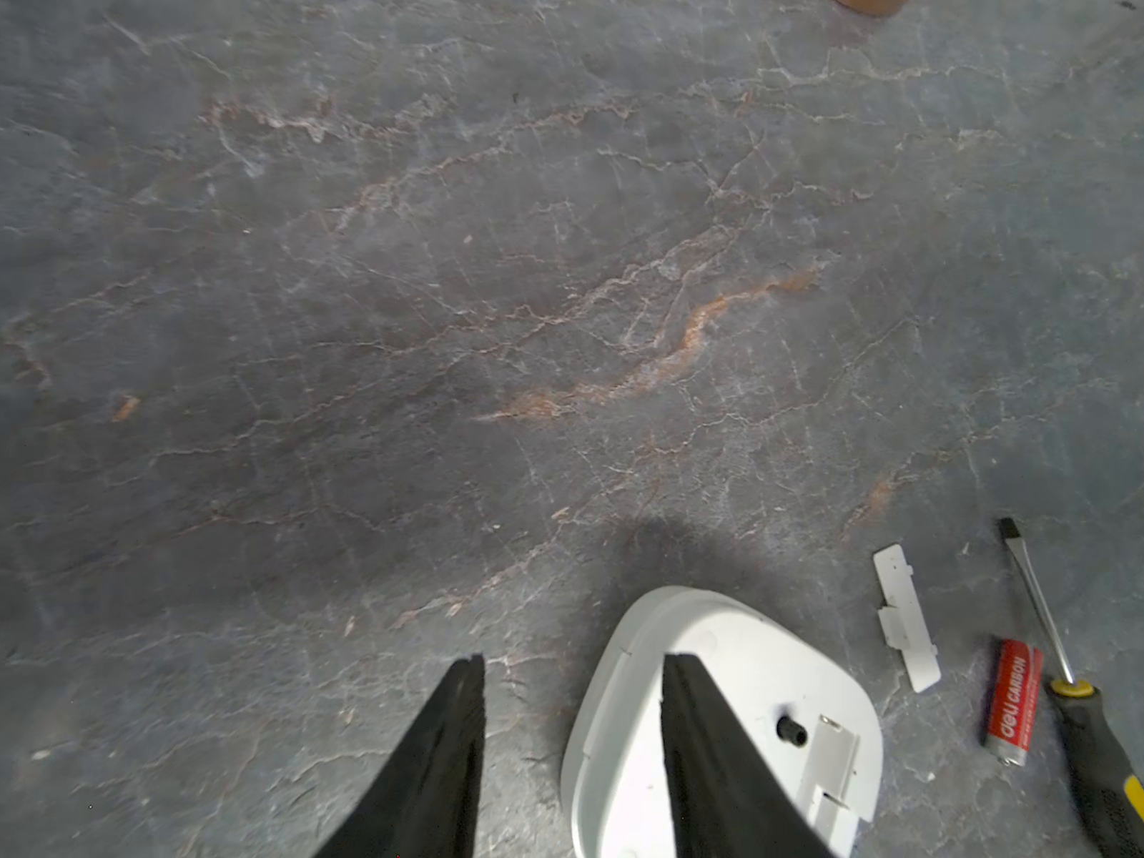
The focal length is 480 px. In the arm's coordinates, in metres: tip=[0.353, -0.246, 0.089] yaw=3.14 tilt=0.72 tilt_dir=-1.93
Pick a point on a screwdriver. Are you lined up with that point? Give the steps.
Screwdriver: pixel (1120, 814)
Where the gripper would land if lowered straight down: (502, 615)
Gap right in the image ~ 0.271 m
Gap up in the image ~ -0.091 m
Image right, in the arm's axes = (cos(yaw), sin(yaw)) = (cos(3.14), sin(3.14)) = (-1.000, 0.002)
Image up, in the arm's axes = (-sin(yaw), cos(yaw)) = (-0.002, -1.000)
Move = gap right * image right + gap up * image up = 0.271 * (-1.000, 0.002) + (-0.091) * (-0.002, -1.000) = (-0.271, 0.092) m
Target = tip + move = (0.353, -0.246) + (-0.271, 0.092) = (0.082, -0.154) m
Length of the move = sqrt((-0.271)**2 + 0.092**2) = 0.286 m
Lined up (within 0.02 m)? 0.286 >= 0.02, so no
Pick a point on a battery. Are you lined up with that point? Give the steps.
Battery: pixel (1019, 659)
Where the gripper would land if lowered straight down: (502, 615)
Gap right in the image ~ 0.235 m
Gap up in the image ~ -0.030 m
Image right, in the arm's axes = (cos(yaw), sin(yaw)) = (cos(3.14), sin(3.14)) = (-1.000, 0.002)
Image up, in the arm's axes = (-sin(yaw), cos(yaw)) = (-0.002, -1.000)
Move = gap right * image right + gap up * image up = 0.235 * (-1.000, 0.002) + (-0.030) * (-0.002, -1.000) = (-0.235, 0.030) m
Target = tip + move = (0.353, -0.246) + (-0.235, 0.030) = (0.118, -0.216) m
Length of the move = sqrt((-0.235)**2 + 0.030**2) = 0.237 m
Lined up (within 0.02 m)? 0.237 >= 0.02, so no
